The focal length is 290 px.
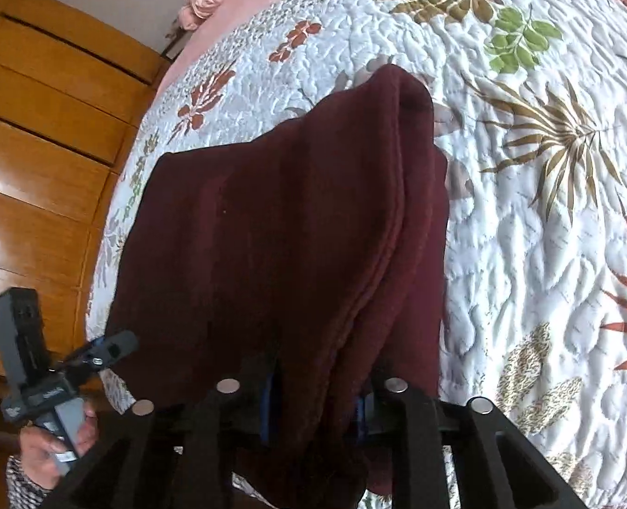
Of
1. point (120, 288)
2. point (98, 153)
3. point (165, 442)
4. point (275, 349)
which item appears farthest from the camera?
point (98, 153)

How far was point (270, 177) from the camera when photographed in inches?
6.04

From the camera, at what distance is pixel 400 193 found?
0.101m

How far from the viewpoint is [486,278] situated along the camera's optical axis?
11.3cm

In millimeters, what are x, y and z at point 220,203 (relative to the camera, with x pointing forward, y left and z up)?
(171, 58, 32)

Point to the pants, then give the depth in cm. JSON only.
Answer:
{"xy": [265, 244], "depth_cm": 14.1}

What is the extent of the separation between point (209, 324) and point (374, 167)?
0.120 meters

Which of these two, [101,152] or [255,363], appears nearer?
[255,363]

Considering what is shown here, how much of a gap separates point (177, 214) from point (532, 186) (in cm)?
22.4

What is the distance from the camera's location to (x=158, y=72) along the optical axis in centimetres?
166.3

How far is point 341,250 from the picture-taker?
10.6 cm

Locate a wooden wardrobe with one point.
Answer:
(22, 127)

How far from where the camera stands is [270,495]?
91 millimetres

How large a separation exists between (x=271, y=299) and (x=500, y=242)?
112mm

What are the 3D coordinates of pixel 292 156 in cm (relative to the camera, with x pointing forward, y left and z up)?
(14.4, 1.1, 5.2)

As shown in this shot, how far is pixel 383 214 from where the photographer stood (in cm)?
10.0

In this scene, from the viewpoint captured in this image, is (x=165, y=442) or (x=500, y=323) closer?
(x=165, y=442)

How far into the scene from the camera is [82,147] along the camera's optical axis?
125.1 centimetres

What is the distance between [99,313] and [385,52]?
0.644 m
